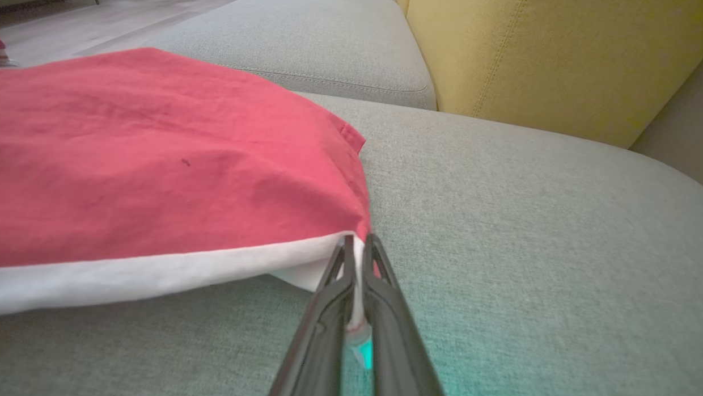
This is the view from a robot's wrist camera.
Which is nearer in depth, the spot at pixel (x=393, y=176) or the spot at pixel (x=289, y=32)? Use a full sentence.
Of the spot at pixel (x=393, y=176) and the spot at pixel (x=289, y=32), nearest the camera position is the spot at pixel (x=393, y=176).
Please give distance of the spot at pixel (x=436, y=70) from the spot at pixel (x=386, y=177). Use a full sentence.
The Euclidean distance from the spot at pixel (x=436, y=70) to the spot at pixel (x=386, y=177) measures 48.9 cm.
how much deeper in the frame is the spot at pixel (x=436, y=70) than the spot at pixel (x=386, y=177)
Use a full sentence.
Depth-wise, the spot at pixel (x=436, y=70) exceeds the spot at pixel (x=386, y=177) by 39.7 cm.
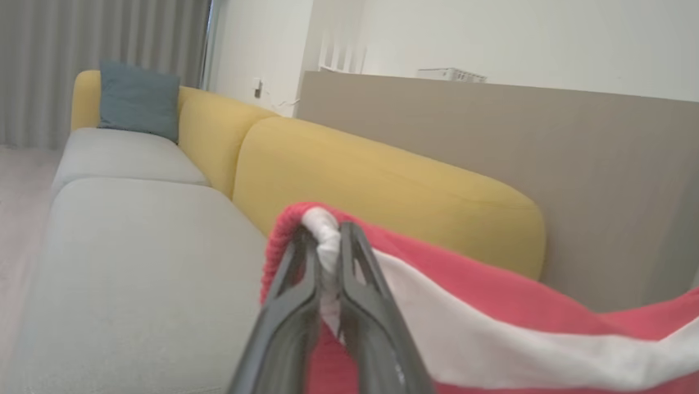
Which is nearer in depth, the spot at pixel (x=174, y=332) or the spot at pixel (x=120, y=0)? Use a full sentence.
Of the spot at pixel (x=174, y=332) and the spot at pixel (x=120, y=0), nearest the camera position is the spot at pixel (x=174, y=332).
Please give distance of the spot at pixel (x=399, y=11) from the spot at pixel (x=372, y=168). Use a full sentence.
The Euclidean distance from the spot at pixel (x=399, y=11) to the spot at pixel (x=372, y=168) measures 113.6 cm.
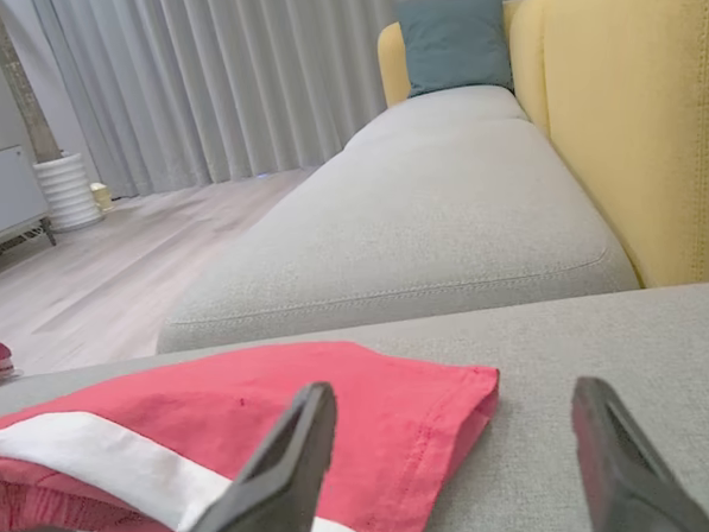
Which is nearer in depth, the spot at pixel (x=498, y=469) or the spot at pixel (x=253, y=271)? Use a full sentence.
Of the spot at pixel (x=498, y=469) and the spot at pixel (x=253, y=271), nearest the camera position is the spot at pixel (x=498, y=469).
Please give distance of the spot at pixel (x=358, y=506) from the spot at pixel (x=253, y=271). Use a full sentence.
The Euclidean distance from the spot at pixel (x=358, y=506) to the spot at pixel (x=253, y=271) measures 53.0 cm.
